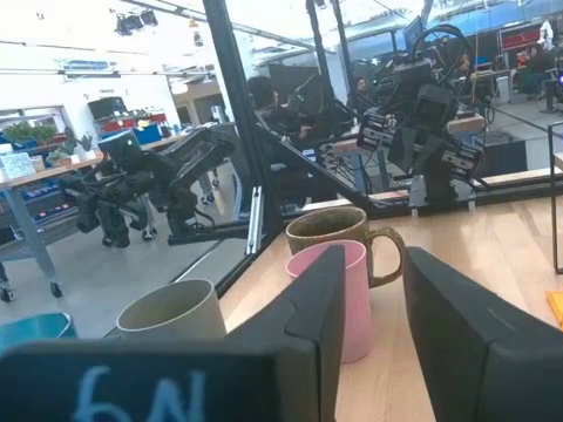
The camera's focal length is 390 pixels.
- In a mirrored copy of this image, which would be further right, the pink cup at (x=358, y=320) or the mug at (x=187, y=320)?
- The mug.
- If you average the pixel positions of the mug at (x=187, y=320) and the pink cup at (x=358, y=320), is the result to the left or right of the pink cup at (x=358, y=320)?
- Left.
